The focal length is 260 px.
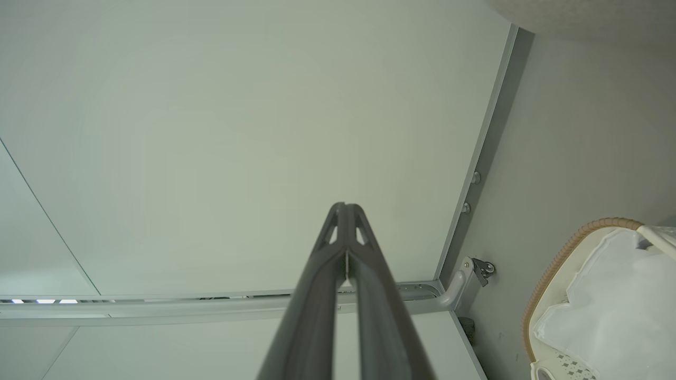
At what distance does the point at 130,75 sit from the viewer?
0.516 meters

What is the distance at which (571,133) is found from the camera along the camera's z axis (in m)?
0.493

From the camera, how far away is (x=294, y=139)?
2.082 feet

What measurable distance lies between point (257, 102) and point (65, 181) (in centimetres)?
51.6

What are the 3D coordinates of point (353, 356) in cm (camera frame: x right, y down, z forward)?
(4.3, 45.0, 69.2)

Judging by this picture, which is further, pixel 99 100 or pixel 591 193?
pixel 99 100

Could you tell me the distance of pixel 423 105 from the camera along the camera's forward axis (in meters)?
0.620

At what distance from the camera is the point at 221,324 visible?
0.745 m

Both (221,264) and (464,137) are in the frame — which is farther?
(221,264)

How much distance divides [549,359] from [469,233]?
47.3 centimetres

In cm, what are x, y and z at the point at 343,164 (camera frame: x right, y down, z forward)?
(1.5, -6.5, 68.3)

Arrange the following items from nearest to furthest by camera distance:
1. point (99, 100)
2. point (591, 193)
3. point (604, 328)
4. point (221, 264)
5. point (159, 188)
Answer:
1. point (604, 328)
2. point (591, 193)
3. point (99, 100)
4. point (159, 188)
5. point (221, 264)

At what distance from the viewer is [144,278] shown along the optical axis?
2.583 feet

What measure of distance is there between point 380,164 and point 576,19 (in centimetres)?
49.7

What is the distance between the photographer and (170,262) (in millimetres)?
768

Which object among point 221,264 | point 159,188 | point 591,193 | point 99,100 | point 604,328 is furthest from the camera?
point 221,264

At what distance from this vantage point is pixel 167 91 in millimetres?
543

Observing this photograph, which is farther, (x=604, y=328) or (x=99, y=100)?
(x=99, y=100)

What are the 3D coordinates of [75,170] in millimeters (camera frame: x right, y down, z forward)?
(-627, -46, 595)

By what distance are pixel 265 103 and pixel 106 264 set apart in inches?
26.85

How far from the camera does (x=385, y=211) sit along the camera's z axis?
2.528 feet

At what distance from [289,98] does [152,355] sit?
29.57 inches

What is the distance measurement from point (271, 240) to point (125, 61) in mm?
547
